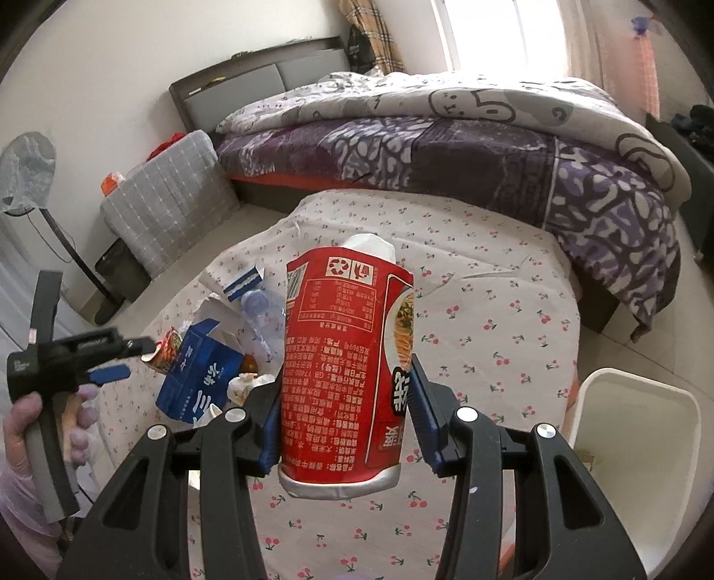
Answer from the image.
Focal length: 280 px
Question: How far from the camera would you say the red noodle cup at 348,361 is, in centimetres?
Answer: 8.2 cm

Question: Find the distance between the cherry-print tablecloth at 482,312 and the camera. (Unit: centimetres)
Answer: 27.5 cm

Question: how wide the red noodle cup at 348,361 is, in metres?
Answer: 0.043 m

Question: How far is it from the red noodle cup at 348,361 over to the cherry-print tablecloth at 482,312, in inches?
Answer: 9.5 in

